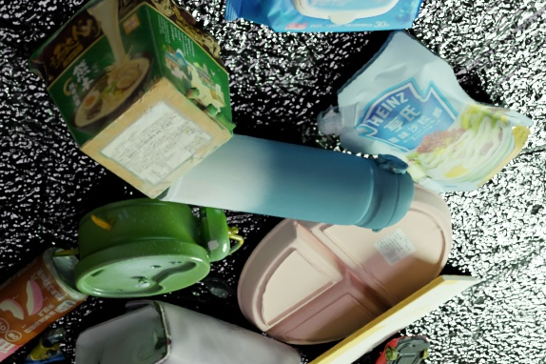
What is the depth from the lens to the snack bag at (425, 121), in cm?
74.9
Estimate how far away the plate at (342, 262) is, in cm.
87.5
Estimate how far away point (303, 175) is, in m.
0.70
